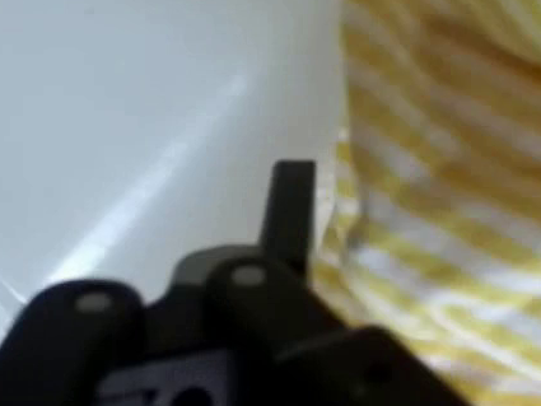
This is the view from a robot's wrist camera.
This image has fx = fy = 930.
[INFO] the spot at pixel column 373, row 43 vs the spot at pixel column 154, row 400 nearer: The spot at pixel column 154, row 400.
[INFO] sensor-to-spot at pixel column 480, row 172 distance: 0.158 m.
[INFO] the spot at pixel column 167, row 21 distance from the spot at pixel column 209, row 88: 0.021 m.
[INFO] the spot at pixel column 209, row 88 observed depth: 0.250 m.
[INFO] depth margin the spot at pixel column 51, row 122 over the spot at pixel column 167, row 21: 0.039 m.
[INFO] estimated depth of the spot at pixel column 88, row 112: 0.273 m.
[INFO] Distance (the spot at pixel column 480, row 172, the spot at pixel column 373, row 43): 0.029 m.
